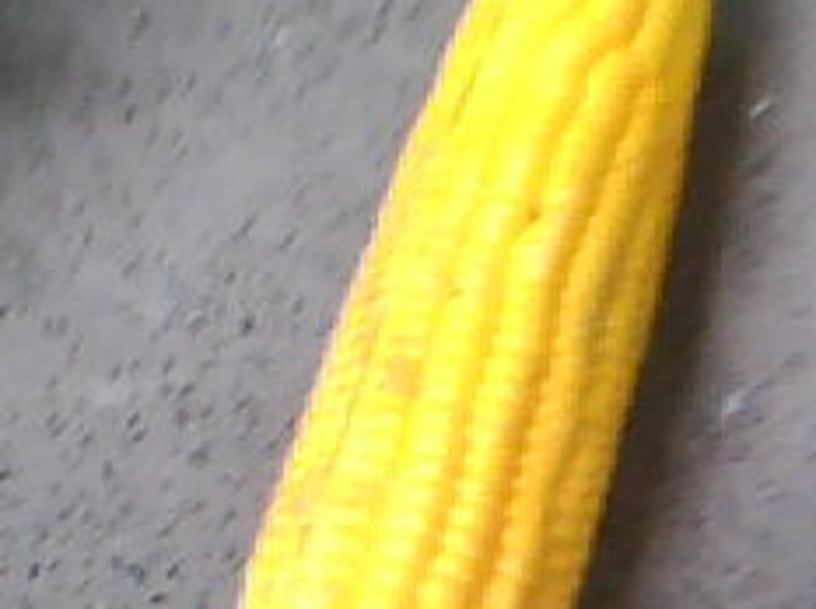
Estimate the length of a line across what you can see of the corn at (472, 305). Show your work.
Physical size ≈ 4.8 cm
Edge pixels: (360, 266), (638, 363)
Apparent size = sqrt((638 - 360)^2 + (363 - 266)^2) = 294 px
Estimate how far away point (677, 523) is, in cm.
29.3
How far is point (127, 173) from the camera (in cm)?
34.8
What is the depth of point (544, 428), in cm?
26.4
